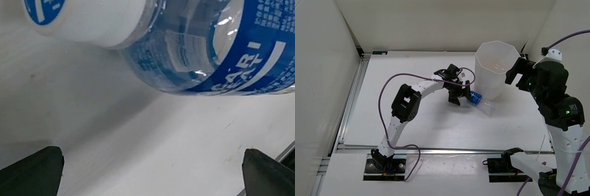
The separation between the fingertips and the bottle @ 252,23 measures 0.077 metres.
